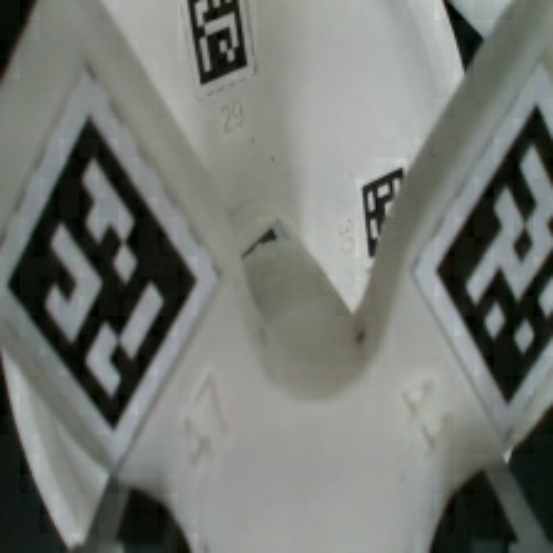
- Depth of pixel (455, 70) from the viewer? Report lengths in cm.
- 14 centimeters
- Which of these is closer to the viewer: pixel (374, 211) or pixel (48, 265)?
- pixel (48, 265)
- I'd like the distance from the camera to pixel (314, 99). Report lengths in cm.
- 14 centimeters
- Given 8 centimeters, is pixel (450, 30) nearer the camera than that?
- no
